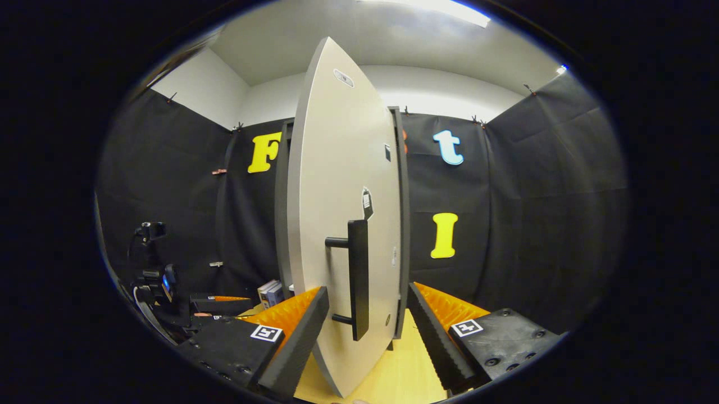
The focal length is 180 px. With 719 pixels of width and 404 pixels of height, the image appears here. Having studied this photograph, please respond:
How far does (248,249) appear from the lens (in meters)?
1.000

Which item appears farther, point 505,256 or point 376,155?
point 505,256

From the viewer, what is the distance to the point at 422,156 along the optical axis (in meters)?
1.041

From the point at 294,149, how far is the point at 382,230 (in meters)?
0.238

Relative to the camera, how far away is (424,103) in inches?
44.14

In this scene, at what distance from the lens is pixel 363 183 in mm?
275

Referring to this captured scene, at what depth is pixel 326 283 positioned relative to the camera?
0.177m

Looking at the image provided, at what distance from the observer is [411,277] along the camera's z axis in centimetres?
100.3

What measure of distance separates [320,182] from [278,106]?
4.910 ft

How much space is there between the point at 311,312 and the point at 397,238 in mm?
349

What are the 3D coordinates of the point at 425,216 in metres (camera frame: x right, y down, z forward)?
(0.385, 0.071, 1.020)

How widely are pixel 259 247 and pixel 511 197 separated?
5.275 ft

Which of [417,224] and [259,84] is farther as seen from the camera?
[259,84]

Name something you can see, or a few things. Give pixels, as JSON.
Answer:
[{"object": "handle", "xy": [357, 278]}, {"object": "cabinet door", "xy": [343, 224]}]

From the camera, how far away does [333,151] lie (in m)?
0.207

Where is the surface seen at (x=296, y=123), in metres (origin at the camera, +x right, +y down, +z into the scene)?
(-0.068, -0.100, 0.164)

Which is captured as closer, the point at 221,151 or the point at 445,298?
the point at 445,298

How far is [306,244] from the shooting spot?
0.518 feet
